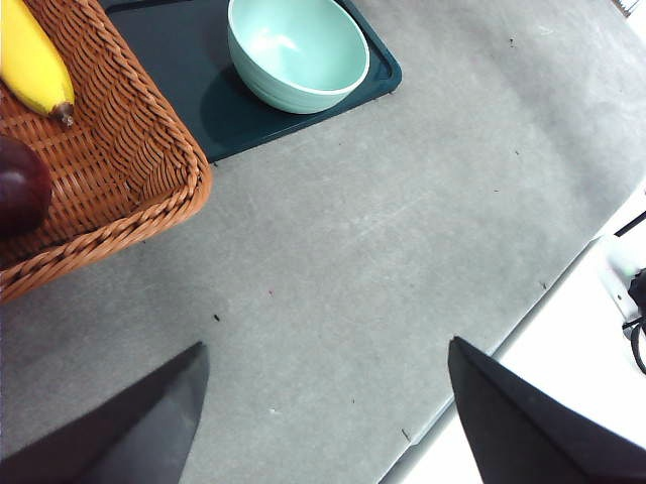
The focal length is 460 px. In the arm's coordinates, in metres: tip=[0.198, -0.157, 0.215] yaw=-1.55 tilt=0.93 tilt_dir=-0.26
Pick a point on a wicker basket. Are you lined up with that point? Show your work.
Wicker basket: at (131, 171)
Spot straight below the gripper: (221, 441)
Error right in the picture ≈ -0.083 m
Error up in the picture ≈ 0.162 m
Picture right, in the arm's axes = (cos(yaw), sin(yaw)) = (cos(-1.55), sin(-1.55)) = (0.021, -1.000)
Picture up, in the arm's axes = (-sin(yaw), cos(yaw)) = (1.000, 0.021)
Move = error right × picture right + error up × picture up = -0.083 × (0.021, -1.000) + 0.162 × (1.000, 0.021) = (0.160, 0.086) m
New position = tip + move = (0.198, -0.157) + (0.160, 0.086) = (0.358, -0.071) m
Distance to move = √(0.160² + 0.086²) = 0.182 m
Lined up (within 0.02 m)? 0.182 ≥ 0.02, so no
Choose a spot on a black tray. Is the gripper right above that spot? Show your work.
Black tray: at (176, 37)
Spot straight below the gripper: (221, 441)
Error right in the picture ≈ -0.077 m
Error up in the picture ≈ 0.311 m
Picture right, in the arm's axes = (cos(yaw), sin(yaw)) = (cos(-1.55), sin(-1.55)) = (0.021, -1.000)
Picture up, in the arm's axes = (-sin(yaw), cos(yaw)) = (1.000, 0.021)
Move = error right × picture right + error up × picture up = -0.077 × (0.021, -1.000) + 0.311 × (1.000, 0.021) = (0.309, 0.084) m
New position = tip + move = (0.198, -0.157) + (0.309, 0.084) = (0.507, -0.073) m
Distance to move = √(0.309² + 0.084²) = 0.320 m
Lined up (within 0.02 m)? 0.320 ≥ 0.02, so no
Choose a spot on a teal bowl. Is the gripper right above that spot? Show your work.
Teal bowl: at (299, 50)
Spot straight below the gripper: (221, 441)
Error right in the picture ≈ 0.030 m
Error up in the picture ≈ 0.338 m
Picture right, in the arm's axes = (cos(yaw), sin(yaw)) = (cos(-1.55), sin(-1.55)) = (0.021, -1.000)
Picture up, in the arm's axes = (-sin(yaw), cos(yaw)) = (1.000, 0.021)
Move = error right × picture right + error up × picture up = 0.030 × (0.021, -1.000) + 0.338 × (1.000, 0.021) = (0.339, -0.023) m
New position = tip + move = (0.198, -0.157) + (0.339, -0.023) = (0.537, -0.180) m
Distance to move = √(0.339² + (-0.023)²) = 0.340 m
Lined up (within 0.02 m)? 0.340 ≥ 0.02, so no
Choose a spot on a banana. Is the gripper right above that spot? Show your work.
Banana: at (34, 73)
Spot straight below the gripper: (221, 441)
Error right in the picture ≈ -0.143 m
Error up in the picture ≈ 0.193 m
Picture right, in the arm's axes = (cos(yaw), sin(yaw)) = (cos(-1.55), sin(-1.55)) = (0.021, -1.000)
Picture up, in the arm's axes = (-sin(yaw), cos(yaw)) = (1.000, 0.021)
Move = error right × picture right + error up × picture up = -0.143 × (0.021, -1.000) + 0.193 × (1.000, 0.021) = (0.190, 0.147) m
New position = tip + move = (0.198, -0.157) + (0.190, 0.147) = (0.388, -0.010) m
Distance to move = √(0.190² + 0.147²) = 0.240 m
Lined up (within 0.02 m)? 0.240 ≥ 0.02, so no
